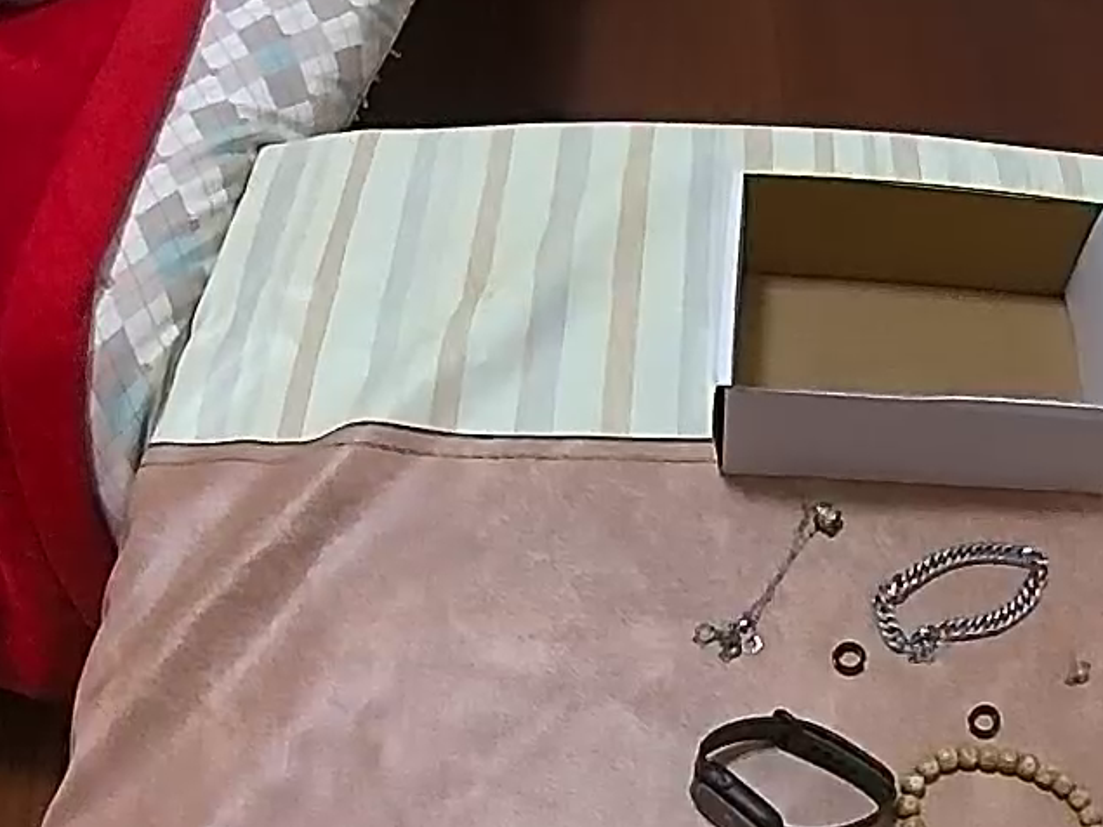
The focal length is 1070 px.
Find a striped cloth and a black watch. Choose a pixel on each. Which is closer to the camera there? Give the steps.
Striped cloth: at (445, 278), depth ≈ 51.2 cm
Black watch: at (746, 812), depth ≈ 37.9 cm
Compare the depths: 37.9 < 51.2
Answer: black watch
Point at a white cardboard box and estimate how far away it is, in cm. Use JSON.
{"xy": [928, 334], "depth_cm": 49.4}
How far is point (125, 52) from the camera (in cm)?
53.0
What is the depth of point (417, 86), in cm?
120.2
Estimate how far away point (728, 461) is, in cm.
45.4
